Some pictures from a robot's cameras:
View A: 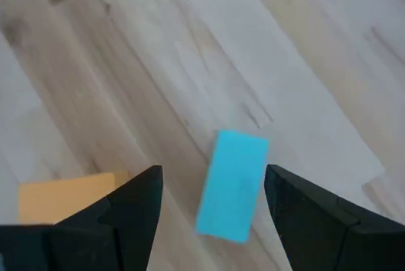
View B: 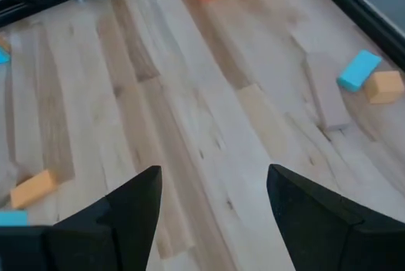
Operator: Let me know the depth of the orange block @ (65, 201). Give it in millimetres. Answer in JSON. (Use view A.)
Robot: {"estimate_mm": 145}
